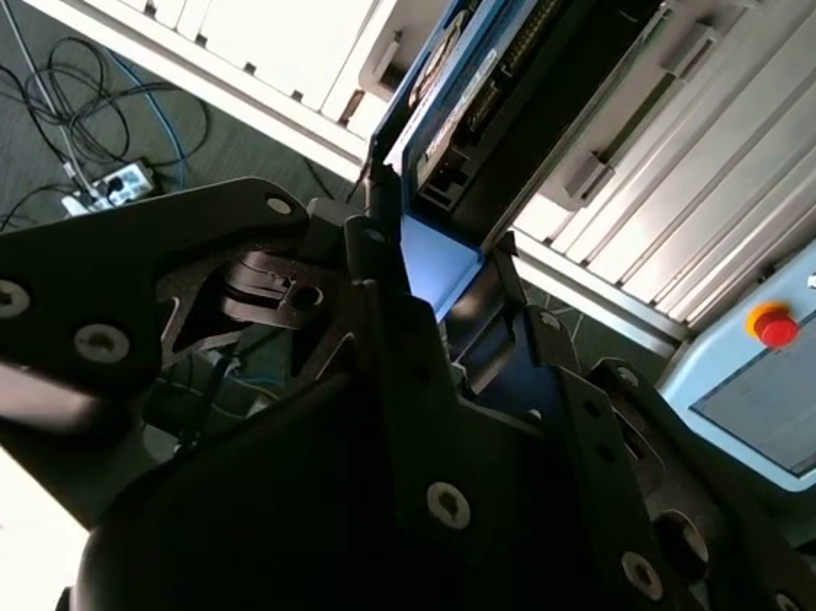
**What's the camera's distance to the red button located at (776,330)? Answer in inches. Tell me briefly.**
Close to 18.0 in.

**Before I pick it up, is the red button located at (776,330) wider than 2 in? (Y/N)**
N.

